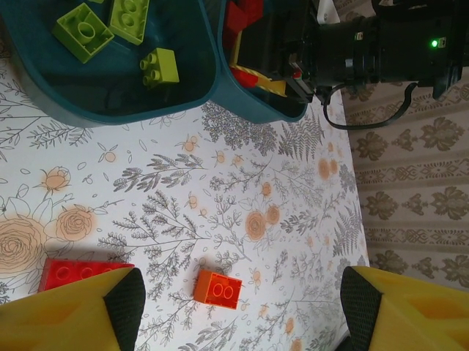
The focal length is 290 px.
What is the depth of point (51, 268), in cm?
20.2
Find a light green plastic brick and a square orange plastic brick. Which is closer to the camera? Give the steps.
Light green plastic brick: at (78, 29), depth ≈ 22.5 cm
Square orange plastic brick: at (217, 289), depth ≈ 30.0 cm
Depths: 22.5 < 30.0
Closer: light green plastic brick
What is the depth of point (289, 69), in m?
0.264
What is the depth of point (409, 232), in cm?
62.8
